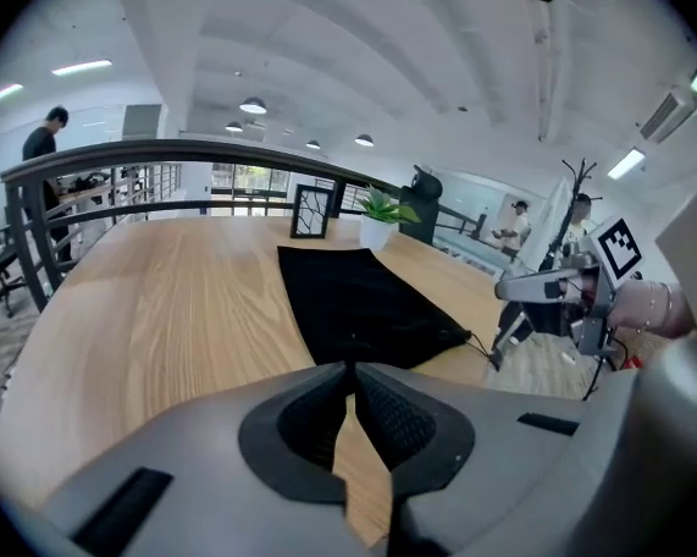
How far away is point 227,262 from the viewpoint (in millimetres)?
317

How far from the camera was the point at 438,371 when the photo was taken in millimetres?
202

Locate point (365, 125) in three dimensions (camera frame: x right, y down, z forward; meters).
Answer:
(0.558, -5.131, 5.059)

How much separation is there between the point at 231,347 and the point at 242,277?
0.477 feet

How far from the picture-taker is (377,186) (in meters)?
1.10

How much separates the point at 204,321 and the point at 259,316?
6.9 cm

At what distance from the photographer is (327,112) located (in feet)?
14.77

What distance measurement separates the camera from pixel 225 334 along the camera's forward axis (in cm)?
18.3

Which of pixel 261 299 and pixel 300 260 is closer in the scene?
pixel 261 299

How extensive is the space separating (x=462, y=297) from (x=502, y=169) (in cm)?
504.5

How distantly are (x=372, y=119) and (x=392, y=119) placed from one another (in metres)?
0.61

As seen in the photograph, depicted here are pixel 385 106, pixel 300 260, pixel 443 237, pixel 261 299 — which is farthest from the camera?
pixel 385 106

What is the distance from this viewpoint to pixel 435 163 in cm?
423.8

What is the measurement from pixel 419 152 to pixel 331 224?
536.5 cm

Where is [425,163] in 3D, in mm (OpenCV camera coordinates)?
(2154, -3238, 4417)

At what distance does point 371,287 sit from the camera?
34.1 centimetres

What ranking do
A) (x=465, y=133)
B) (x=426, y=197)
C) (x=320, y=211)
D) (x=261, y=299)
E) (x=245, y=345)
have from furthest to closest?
1. (x=465, y=133)
2. (x=426, y=197)
3. (x=320, y=211)
4. (x=261, y=299)
5. (x=245, y=345)

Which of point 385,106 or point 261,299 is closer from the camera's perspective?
point 261,299

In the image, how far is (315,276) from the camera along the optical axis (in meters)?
0.33

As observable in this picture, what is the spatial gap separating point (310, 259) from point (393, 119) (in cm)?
643.1

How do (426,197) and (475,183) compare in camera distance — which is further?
(475,183)

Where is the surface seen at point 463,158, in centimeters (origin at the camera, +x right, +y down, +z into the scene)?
(291.0, -305.0, 369.8)

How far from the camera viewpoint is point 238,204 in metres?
0.68
